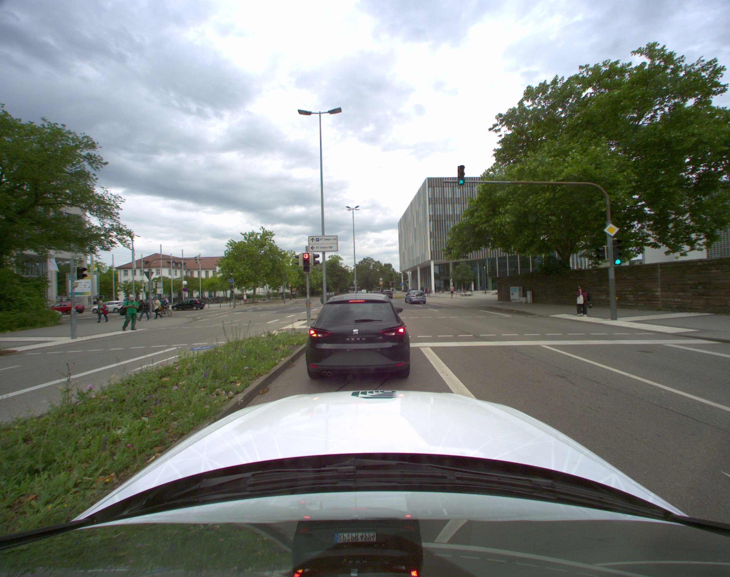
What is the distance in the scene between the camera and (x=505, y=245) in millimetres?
19432

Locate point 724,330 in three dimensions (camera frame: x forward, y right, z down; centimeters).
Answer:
(809, 1050, 129)

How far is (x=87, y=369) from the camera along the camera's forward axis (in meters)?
6.17

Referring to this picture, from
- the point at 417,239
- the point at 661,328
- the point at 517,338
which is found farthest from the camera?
the point at 417,239

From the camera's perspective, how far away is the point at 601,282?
627 inches

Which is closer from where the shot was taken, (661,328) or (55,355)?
(55,355)

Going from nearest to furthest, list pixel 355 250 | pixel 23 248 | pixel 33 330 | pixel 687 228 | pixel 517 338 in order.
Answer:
pixel 517 338, pixel 33 330, pixel 687 228, pixel 23 248, pixel 355 250

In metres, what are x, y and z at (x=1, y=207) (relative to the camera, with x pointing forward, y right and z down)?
(18.56, -25.04, -5.35)

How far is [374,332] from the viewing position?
4202 mm

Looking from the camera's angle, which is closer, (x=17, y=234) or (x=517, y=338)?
(x=517, y=338)

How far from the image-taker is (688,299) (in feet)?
39.4

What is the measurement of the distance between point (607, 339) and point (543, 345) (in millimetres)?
2291

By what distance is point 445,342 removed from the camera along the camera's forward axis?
24.6 ft

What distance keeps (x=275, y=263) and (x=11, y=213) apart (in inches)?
1125

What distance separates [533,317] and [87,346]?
62.8 feet

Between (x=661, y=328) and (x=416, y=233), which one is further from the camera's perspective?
(x=416, y=233)

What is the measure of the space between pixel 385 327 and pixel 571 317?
13317 millimetres

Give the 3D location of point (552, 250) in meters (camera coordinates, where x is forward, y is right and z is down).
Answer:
(20.74, 13.82, -2.77)

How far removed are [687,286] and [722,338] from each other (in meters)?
6.82

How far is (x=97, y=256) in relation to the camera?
26.2 m

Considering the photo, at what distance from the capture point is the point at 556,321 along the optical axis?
1192 cm

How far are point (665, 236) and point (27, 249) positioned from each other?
4279 centimetres

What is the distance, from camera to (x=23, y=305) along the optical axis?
15.8 meters
